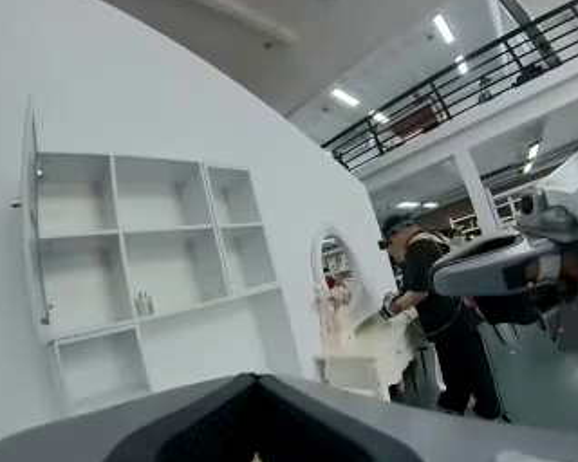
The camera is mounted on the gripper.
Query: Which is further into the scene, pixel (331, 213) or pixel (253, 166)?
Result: pixel (331, 213)
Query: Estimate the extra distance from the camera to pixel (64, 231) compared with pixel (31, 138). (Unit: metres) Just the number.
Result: 0.34
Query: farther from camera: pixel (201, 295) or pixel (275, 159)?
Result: pixel (275, 159)
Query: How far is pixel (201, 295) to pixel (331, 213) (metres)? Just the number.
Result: 1.39
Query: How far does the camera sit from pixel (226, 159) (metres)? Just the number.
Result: 1.62
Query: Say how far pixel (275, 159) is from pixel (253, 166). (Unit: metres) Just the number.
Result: 0.26
